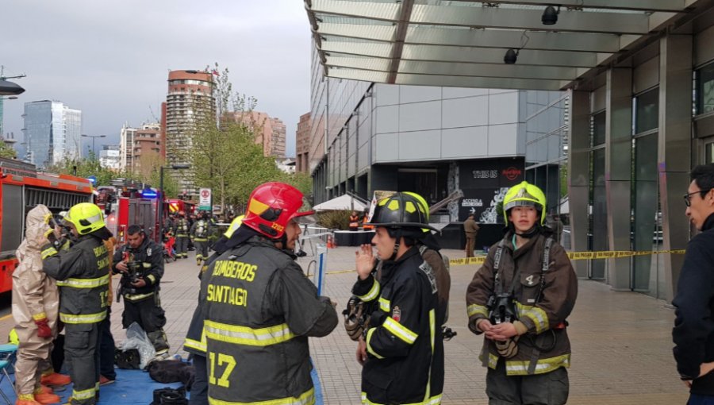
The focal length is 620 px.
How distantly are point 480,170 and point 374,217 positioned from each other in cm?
2905

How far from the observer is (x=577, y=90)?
15.2m

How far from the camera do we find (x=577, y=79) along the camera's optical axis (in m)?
14.5

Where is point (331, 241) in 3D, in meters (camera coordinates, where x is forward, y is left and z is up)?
(29.78, 1.23, -1.83)

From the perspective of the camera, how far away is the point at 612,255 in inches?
488

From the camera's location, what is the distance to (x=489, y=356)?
13.1 ft

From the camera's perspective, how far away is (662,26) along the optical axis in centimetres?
1088

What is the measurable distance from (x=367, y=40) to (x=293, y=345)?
386 inches

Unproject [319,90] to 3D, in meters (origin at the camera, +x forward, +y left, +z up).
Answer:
(72.19, 4.36, 12.97)

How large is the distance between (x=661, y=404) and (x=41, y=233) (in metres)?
6.19

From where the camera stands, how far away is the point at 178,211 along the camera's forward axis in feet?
92.9

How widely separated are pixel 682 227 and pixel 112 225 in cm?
1588

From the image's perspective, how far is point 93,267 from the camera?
5766 mm

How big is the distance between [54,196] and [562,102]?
13569 millimetres

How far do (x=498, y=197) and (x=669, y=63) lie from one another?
20.1m

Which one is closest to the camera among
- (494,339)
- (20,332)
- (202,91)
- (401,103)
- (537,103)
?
(494,339)

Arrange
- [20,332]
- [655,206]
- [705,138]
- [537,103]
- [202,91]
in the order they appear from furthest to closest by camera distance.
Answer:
[202,91]
[537,103]
[655,206]
[705,138]
[20,332]

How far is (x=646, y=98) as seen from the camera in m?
13.1

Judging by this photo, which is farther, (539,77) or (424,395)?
(539,77)

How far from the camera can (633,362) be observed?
7566 mm

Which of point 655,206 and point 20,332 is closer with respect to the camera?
point 20,332

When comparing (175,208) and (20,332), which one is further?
(175,208)

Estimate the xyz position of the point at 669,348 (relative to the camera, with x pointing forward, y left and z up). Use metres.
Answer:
(8.30, -4.16, -1.93)
